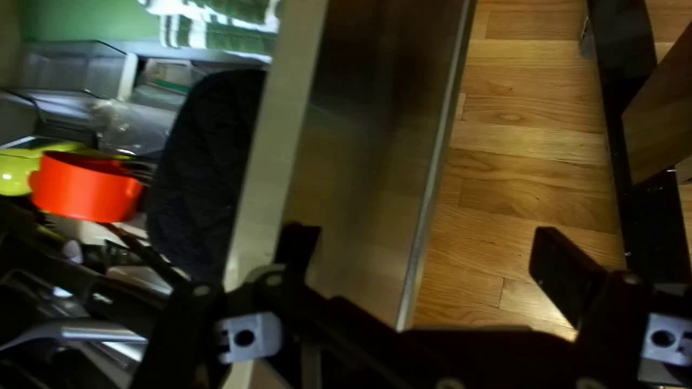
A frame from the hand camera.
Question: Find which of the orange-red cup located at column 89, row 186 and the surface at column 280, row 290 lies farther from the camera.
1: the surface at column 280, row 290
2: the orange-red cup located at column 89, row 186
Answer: 2

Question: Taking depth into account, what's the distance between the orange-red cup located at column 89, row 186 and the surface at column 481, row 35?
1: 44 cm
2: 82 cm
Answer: 2

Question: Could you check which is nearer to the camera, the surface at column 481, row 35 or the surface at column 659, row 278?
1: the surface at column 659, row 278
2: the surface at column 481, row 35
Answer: 1

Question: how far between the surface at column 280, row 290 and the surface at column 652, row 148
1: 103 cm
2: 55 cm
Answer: 2

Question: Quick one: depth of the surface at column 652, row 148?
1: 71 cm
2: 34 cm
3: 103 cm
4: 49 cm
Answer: 4

